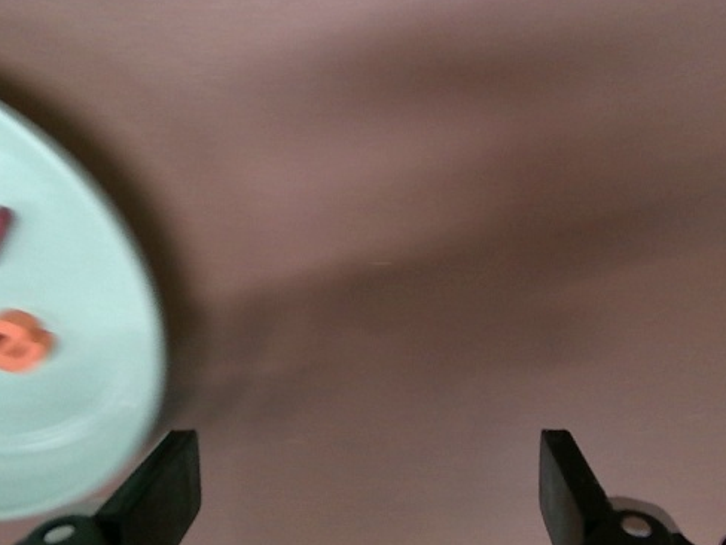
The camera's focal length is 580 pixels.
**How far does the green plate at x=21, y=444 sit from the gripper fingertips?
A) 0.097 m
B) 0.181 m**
B

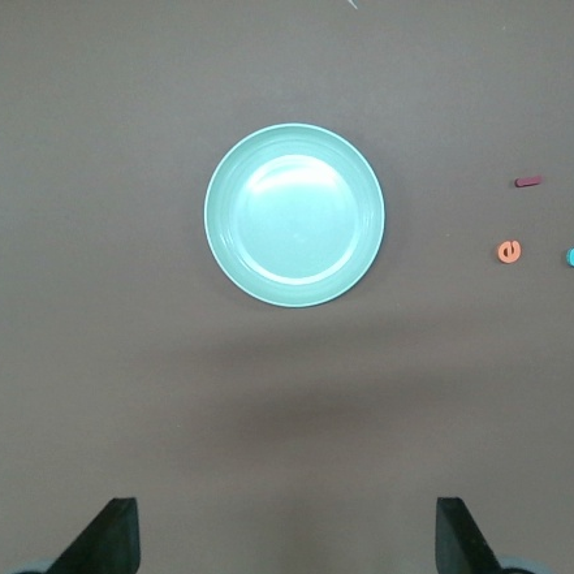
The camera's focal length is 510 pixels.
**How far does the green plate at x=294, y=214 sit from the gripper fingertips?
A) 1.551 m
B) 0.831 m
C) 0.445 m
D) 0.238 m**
C

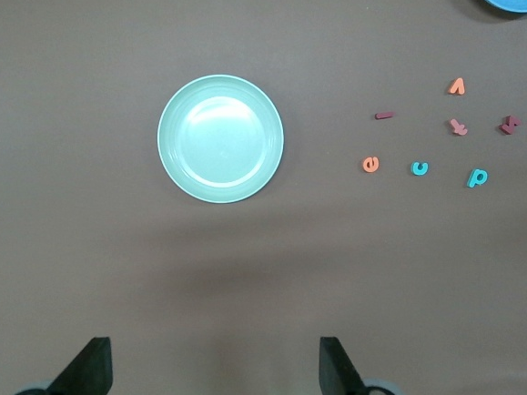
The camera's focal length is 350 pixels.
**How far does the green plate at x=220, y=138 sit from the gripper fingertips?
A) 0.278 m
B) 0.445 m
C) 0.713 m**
B

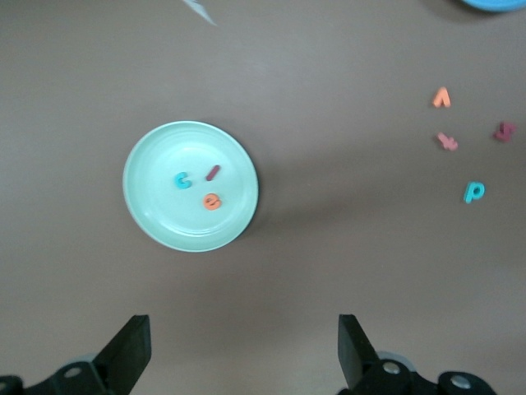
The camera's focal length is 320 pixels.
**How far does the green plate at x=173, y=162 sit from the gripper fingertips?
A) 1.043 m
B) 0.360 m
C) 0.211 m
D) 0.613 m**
B

